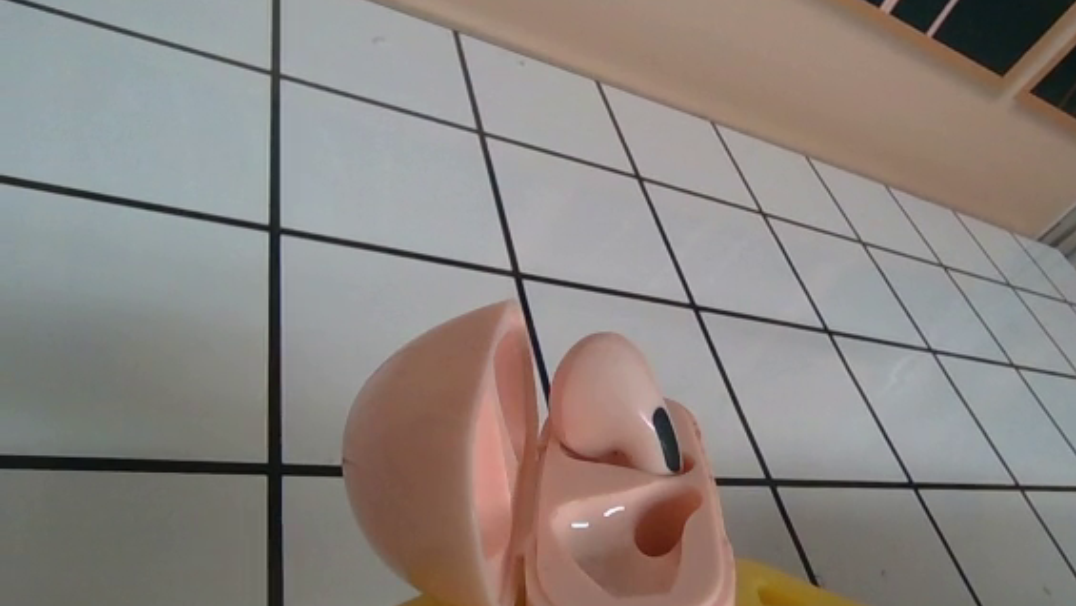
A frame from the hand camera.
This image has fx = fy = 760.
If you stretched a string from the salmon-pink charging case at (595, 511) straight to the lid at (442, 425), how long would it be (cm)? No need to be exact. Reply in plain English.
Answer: In the real scene, the salmon-pink charging case at (595, 511) and the lid at (442, 425) are separated by 2 centimetres, point to point.
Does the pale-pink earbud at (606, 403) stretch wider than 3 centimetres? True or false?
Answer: False
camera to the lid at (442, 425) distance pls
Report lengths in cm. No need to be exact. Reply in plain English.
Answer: The range from the camera to the lid at (442, 425) is 7 centimetres.
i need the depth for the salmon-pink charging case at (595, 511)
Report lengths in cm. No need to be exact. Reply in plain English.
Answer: The camera sees the salmon-pink charging case at (595, 511) at a depth of 8 centimetres.
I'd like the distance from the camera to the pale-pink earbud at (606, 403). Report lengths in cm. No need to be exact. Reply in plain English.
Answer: The range from the camera to the pale-pink earbud at (606, 403) is 9 centimetres.
